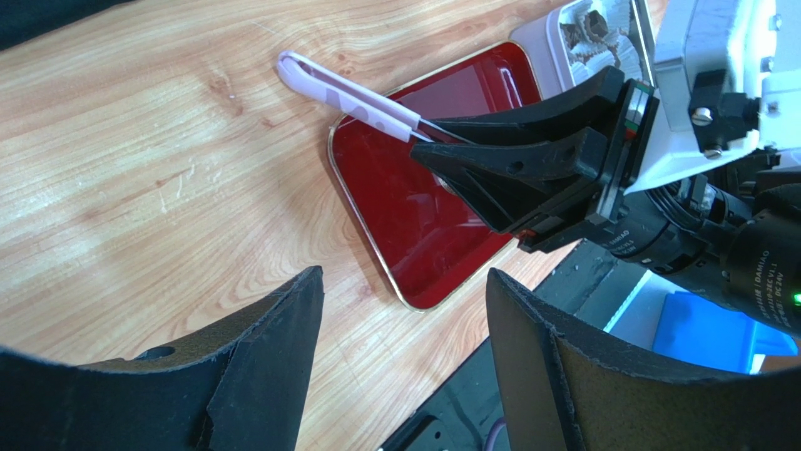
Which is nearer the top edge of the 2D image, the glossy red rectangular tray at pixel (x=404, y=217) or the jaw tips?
The glossy red rectangular tray at pixel (x=404, y=217)
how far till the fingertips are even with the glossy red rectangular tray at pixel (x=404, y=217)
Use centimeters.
About 14.0 centimeters
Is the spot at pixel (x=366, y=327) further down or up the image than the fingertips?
Down
